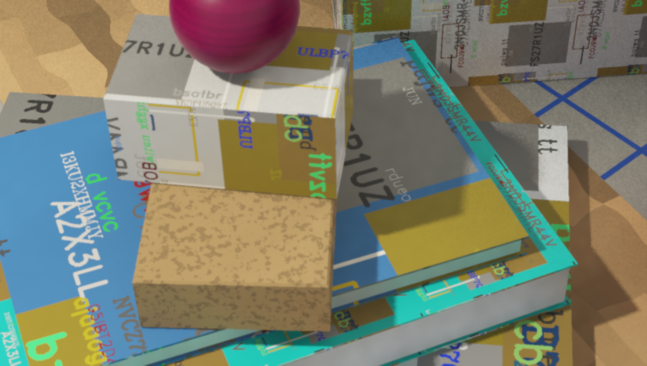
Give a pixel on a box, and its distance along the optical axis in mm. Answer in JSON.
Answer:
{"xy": [232, 114], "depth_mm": 433}

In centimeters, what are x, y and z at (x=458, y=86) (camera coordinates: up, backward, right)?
(4.4, -60.4, 6.2)

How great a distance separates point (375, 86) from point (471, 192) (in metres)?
0.069

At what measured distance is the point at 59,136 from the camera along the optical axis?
516 mm

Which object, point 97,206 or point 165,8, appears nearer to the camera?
point 97,206

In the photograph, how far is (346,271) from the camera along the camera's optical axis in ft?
1.523

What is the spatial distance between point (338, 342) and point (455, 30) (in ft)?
0.598

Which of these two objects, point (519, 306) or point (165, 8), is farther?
point (165, 8)

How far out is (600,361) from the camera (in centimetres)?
49.3

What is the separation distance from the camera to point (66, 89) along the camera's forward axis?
1.994 ft

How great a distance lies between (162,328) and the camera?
1.470 feet

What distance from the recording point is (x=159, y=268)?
434 mm

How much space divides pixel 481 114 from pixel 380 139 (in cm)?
9.4

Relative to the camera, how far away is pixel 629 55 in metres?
0.598

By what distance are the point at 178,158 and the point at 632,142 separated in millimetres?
223

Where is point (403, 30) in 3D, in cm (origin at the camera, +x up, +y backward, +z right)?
(6.7, -57.7, 3.5)

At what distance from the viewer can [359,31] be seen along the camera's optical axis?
0.575 metres

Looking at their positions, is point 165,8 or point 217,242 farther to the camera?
point 165,8
